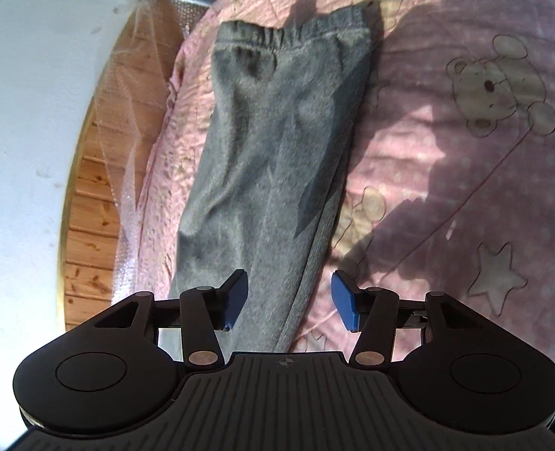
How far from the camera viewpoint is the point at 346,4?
205 mm

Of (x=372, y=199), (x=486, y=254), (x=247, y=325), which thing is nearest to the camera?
(x=486, y=254)

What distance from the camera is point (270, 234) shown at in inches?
8.15

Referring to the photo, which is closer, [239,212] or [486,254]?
[486,254]

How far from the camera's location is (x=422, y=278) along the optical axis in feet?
0.438

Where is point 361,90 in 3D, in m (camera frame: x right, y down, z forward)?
(0.057, -0.093, 0.172)

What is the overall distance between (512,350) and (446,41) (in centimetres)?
17.8

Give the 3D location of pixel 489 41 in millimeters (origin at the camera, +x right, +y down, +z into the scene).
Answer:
(124, -109, 103)

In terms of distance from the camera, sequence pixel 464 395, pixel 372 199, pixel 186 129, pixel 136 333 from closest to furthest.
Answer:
pixel 464 395 < pixel 136 333 < pixel 372 199 < pixel 186 129

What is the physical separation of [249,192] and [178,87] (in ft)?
1.877

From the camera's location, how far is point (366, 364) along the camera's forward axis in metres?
0.056

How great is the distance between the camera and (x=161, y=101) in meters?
0.650

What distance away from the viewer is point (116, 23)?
50.1cm

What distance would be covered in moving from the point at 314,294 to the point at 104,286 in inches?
26.01

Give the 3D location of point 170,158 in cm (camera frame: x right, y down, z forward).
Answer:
(-23.6, -14.5, 57.3)

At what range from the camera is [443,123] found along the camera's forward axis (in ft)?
0.431

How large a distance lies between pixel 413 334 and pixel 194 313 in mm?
102

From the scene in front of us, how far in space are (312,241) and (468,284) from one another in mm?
105

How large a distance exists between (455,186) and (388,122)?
0.203 ft

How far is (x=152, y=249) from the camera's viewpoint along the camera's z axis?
0.567 metres

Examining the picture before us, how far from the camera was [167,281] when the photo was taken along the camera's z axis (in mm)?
469

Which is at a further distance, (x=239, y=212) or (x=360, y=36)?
(x=239, y=212)

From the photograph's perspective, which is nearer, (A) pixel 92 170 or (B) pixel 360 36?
(B) pixel 360 36
